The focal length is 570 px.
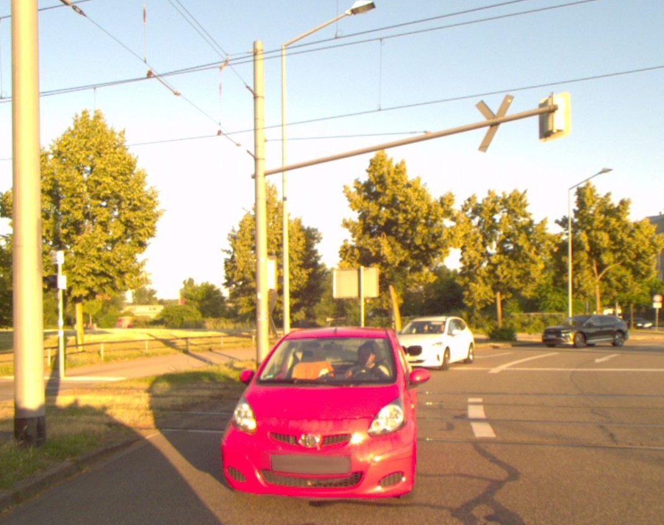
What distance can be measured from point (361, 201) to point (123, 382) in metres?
15.0

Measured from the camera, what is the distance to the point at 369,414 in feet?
15.4

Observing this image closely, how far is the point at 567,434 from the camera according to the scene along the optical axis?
7.76 meters

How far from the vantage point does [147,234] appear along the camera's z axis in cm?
2189

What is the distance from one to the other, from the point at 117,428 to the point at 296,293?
76.0 ft

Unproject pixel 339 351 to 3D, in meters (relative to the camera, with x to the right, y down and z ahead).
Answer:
(0.06, 0.91, 5.66)

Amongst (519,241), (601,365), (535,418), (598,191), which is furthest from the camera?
(598,191)

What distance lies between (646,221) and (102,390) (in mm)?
35778

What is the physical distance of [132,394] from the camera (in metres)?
12.8

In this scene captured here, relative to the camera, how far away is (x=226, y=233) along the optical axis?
108 feet

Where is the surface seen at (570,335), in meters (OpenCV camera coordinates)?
(11.29, 3.58, 27.57)

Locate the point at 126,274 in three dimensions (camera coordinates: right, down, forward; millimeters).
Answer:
(-8543, 497, 23007)

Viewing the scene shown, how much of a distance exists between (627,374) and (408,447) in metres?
12.9

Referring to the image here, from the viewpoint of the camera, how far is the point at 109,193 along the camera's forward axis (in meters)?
21.0

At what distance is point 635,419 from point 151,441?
7274mm

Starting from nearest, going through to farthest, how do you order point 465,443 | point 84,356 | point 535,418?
point 465,443 → point 535,418 → point 84,356

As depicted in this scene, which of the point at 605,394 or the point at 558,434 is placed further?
the point at 605,394

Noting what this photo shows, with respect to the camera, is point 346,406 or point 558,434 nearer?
point 346,406

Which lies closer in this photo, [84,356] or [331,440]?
[331,440]

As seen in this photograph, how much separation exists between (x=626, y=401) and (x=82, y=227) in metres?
20.1

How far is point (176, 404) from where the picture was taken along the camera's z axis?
10779mm

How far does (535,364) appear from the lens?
18.8 m

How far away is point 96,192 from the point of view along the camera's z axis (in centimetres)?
2136
